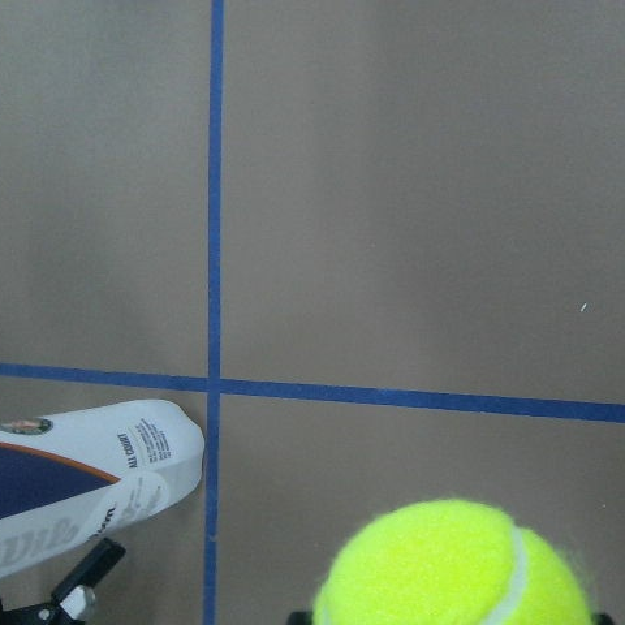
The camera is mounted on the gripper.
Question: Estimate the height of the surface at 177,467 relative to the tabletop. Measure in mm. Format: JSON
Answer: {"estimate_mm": 39}

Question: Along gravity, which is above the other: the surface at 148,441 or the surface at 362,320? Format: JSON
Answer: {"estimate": "surface at 148,441"}

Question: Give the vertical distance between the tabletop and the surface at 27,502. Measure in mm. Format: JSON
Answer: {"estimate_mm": 143}

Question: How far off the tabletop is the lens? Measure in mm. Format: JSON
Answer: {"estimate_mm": 346}

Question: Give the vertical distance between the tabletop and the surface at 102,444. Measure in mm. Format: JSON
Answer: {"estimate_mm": 90}

